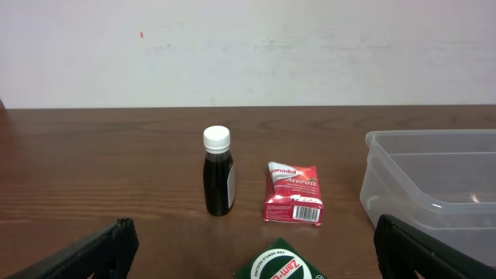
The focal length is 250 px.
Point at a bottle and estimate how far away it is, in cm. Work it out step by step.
Position in the image: (219, 163)
Opposite edges: (203, 170), (234, 170)
Span in pixels = 234 - 203 = 31 px
Real span: about 3.7 cm
Distance = focal length * real span / span in pixels = 250 * 3.7 / 31 = 29.8 cm
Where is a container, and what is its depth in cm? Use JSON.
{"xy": [429, 185], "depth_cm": 33.7}
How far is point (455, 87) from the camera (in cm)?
61.0
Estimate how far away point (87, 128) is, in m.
0.53
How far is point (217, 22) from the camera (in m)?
0.52
